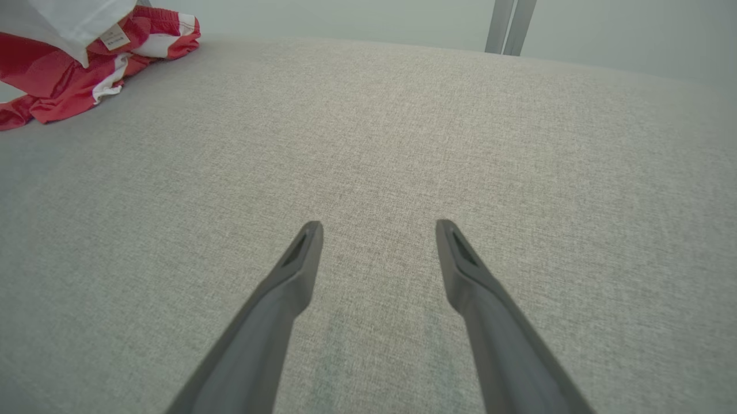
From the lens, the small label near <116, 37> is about 31.1 cm away.
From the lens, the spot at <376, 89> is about 28.1 cm away.
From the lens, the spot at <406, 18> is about 62.2 cm away.
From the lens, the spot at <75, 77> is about 30.3 cm away.
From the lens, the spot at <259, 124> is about 25.4 cm away.
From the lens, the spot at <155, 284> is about 17.2 cm away.
